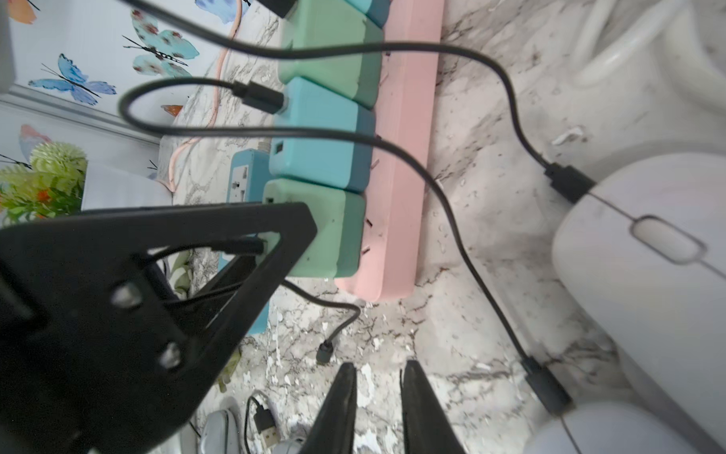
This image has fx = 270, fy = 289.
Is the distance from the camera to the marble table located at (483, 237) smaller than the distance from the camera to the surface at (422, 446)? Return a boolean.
false
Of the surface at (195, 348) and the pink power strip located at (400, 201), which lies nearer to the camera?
the surface at (195, 348)
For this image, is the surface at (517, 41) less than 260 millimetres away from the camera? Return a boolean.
true
